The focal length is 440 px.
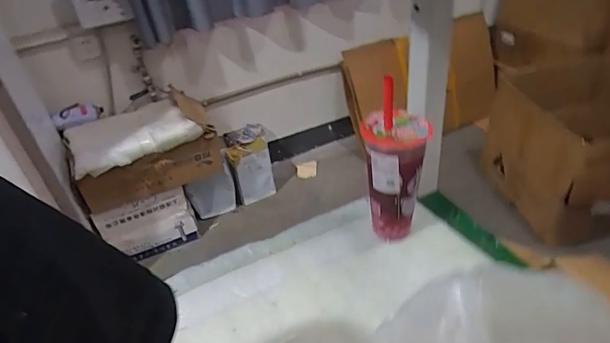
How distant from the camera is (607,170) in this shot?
4.664 ft

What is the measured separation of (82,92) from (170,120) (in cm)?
37.2

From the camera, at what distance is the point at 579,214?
5.036 ft

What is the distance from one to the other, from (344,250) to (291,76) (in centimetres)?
142.6

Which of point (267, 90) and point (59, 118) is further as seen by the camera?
point (267, 90)

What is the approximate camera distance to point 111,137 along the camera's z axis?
1.496 m

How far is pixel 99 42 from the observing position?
1.523 meters

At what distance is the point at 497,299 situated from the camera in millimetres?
316

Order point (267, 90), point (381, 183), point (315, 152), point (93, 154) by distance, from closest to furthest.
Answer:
1. point (381, 183)
2. point (93, 154)
3. point (267, 90)
4. point (315, 152)

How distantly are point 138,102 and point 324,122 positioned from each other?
87.3cm

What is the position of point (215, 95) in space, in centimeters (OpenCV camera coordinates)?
(-38.7, -33.1, 188.6)

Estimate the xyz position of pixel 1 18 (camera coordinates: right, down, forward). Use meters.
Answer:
(-1.025, -0.517, 1.467)

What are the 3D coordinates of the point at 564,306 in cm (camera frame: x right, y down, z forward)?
(18.9, 9.8, 31.7)

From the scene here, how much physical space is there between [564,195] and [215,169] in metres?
1.238

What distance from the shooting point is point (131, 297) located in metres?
0.320

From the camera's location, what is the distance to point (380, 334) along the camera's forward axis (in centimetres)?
33.1

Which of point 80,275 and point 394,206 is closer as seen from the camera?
point 80,275

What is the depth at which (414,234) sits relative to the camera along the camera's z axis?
0.647 meters

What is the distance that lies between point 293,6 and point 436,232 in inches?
50.93

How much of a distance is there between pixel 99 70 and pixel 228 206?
0.749 meters

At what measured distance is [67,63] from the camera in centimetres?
154.2

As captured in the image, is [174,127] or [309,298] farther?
[174,127]

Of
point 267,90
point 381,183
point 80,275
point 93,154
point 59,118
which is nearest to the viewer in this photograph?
point 80,275
